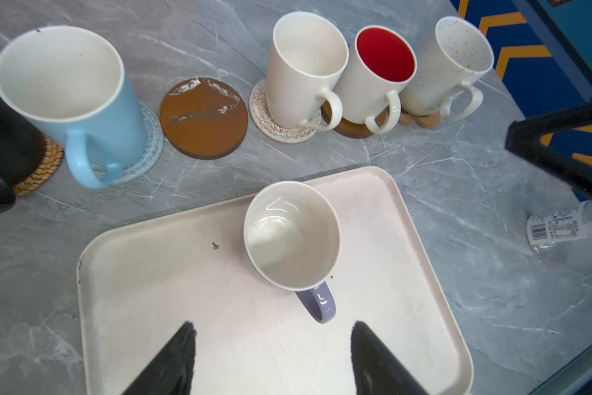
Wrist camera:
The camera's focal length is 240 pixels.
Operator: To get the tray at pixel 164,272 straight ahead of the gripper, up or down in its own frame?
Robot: Move down.
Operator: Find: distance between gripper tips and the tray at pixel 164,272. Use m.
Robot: Close to 0.19 m.
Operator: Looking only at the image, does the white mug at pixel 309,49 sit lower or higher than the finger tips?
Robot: In the image, the white mug at pixel 309,49 appears higher than the finger tips.
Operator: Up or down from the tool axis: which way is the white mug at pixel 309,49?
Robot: You'd move up.
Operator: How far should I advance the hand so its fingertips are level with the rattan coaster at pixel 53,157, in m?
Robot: Around 0.19 m forward.
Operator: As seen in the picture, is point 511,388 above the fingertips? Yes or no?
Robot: No.
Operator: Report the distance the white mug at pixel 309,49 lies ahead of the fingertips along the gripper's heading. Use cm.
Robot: I'd say 27 cm.
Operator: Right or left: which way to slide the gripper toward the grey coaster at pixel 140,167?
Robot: Going by the photo, left.
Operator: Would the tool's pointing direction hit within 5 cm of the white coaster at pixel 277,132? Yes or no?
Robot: yes
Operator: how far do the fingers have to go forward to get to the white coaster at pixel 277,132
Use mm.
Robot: That'd be 269 mm.
